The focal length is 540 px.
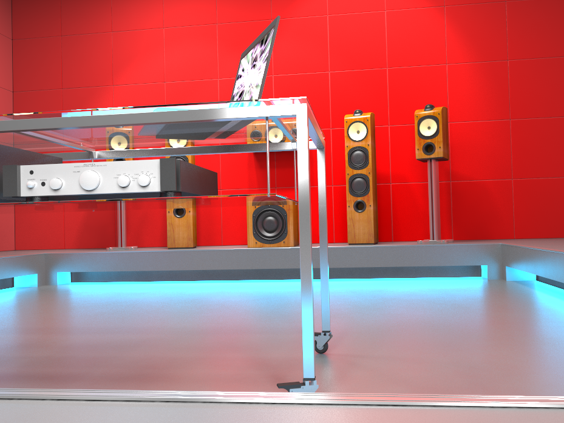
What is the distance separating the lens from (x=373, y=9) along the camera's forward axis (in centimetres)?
466

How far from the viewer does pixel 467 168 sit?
4509 mm

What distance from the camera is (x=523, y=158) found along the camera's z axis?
444 centimetres

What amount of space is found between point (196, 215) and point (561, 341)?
11.7 feet

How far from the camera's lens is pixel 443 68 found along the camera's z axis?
4.56 meters

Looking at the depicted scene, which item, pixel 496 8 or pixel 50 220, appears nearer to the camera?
pixel 496 8

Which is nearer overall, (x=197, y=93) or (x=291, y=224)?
(x=291, y=224)

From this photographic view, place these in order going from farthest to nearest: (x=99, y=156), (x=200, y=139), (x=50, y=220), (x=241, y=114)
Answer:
(x=50, y=220) > (x=99, y=156) > (x=200, y=139) > (x=241, y=114)

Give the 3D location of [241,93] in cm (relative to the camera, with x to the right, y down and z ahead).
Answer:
(-12, -36, 163)

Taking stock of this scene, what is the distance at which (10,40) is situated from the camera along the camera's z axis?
5.15 m

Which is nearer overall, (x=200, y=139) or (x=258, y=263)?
(x=200, y=139)

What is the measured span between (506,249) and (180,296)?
2155 mm

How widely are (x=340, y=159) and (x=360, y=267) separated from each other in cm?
119

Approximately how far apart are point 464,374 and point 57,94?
15.6 feet

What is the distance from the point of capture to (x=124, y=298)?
326cm

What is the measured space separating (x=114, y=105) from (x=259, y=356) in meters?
3.90

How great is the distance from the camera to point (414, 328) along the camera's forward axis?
81.1 inches

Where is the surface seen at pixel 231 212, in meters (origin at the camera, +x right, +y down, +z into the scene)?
(-0.45, 0.01, 4.81)

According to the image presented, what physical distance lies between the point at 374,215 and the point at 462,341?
7.84ft

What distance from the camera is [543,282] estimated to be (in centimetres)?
345

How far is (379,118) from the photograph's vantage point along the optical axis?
4629mm

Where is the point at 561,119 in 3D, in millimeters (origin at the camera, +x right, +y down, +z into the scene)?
(2307, -763, 4405)

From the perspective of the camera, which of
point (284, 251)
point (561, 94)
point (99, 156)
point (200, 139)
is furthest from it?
point (561, 94)
